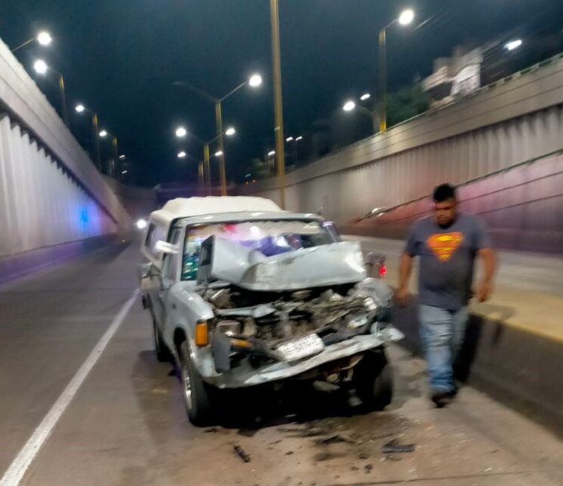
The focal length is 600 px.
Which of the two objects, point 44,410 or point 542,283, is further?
point 542,283

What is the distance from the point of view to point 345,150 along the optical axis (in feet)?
132

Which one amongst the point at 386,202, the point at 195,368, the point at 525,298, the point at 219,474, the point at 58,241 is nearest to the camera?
the point at 219,474

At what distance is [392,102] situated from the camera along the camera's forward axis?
160 feet

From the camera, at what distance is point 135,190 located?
7425 cm

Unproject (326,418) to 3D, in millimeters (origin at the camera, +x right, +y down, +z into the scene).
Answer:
(370, 1462, 5054)

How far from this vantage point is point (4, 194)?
1970cm

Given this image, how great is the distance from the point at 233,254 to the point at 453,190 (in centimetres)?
194

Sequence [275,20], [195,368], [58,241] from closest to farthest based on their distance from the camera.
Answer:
[195,368], [275,20], [58,241]

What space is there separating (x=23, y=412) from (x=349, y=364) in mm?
2987

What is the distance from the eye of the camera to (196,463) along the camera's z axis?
4.24 m

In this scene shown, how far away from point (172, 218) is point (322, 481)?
4.08 metres

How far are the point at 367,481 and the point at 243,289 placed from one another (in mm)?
2027

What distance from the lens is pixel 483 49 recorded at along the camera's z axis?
157 ft

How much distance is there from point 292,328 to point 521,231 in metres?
15.1

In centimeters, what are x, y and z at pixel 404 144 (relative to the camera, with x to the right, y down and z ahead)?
(655, -527, 3176)

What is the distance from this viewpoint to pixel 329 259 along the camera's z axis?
530 cm

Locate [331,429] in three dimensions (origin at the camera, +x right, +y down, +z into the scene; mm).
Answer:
(394, 1473, 4805)

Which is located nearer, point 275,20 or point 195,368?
point 195,368

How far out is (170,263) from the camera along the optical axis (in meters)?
6.27

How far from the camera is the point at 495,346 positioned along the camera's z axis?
544cm

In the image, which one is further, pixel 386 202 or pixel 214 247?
pixel 386 202

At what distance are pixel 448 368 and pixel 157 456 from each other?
8.25 feet
